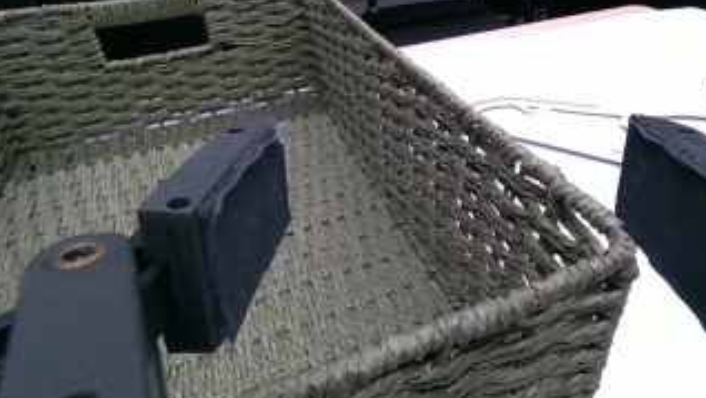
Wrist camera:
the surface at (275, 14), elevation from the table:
3 in
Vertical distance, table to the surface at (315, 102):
0 in
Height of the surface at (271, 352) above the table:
0 in
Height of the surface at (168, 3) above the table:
4 in
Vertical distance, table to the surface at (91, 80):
2 in
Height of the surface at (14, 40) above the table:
3 in
